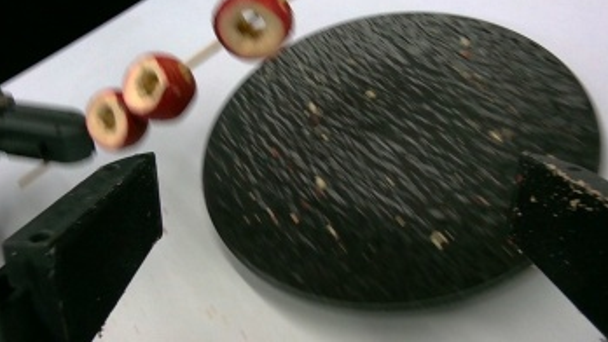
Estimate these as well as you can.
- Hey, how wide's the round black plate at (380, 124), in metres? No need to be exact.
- 0.20 m
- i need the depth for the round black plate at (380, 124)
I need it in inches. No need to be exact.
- 9 in
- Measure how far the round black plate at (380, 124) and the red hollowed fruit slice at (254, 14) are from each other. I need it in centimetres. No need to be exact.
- 11 cm
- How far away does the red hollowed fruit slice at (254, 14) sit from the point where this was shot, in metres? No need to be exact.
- 0.14 m
